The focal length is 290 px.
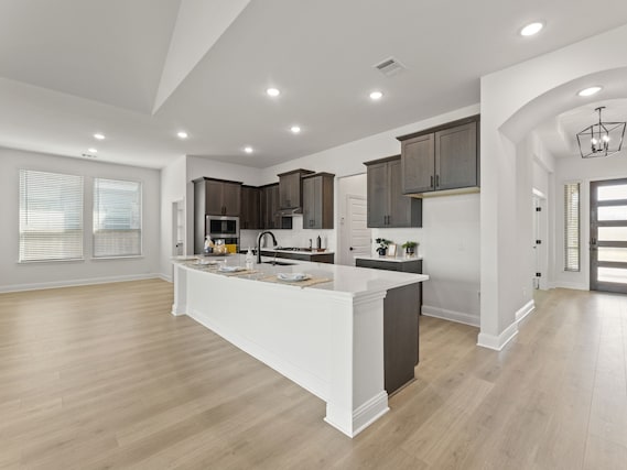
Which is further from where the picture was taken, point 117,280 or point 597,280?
point 117,280

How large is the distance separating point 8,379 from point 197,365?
4.97 ft

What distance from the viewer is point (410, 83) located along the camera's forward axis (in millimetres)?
3165

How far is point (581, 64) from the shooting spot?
2.37 metres

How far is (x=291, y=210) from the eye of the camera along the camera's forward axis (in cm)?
621

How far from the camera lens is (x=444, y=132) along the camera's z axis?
3480 millimetres

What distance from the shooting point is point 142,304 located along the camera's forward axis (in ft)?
16.8

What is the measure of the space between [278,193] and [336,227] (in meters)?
1.78

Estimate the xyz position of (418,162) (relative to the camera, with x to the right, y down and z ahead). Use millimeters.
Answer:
(1382, -951, 3745)

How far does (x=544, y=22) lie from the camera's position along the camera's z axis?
2.18 metres

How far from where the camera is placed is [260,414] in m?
2.00

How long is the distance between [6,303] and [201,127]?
463 centimetres

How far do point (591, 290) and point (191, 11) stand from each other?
26.9 feet

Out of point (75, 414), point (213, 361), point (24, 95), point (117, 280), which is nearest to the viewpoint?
point (75, 414)

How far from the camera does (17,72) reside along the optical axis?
340 cm

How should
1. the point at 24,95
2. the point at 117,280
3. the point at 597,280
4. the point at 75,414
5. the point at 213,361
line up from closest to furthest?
the point at 75,414 → the point at 213,361 → the point at 24,95 → the point at 597,280 → the point at 117,280

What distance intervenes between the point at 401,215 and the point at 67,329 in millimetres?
4721

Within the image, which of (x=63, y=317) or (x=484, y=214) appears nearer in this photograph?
(x=484, y=214)

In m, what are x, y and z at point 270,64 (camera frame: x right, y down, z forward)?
(-0.41, -1.67, 2.87)

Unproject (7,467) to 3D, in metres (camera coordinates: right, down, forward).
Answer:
(-1.61, 1.23, 1.61)

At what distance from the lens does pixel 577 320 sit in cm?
381

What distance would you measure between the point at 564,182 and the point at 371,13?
633 centimetres

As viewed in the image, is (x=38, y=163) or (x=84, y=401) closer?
(x=84, y=401)
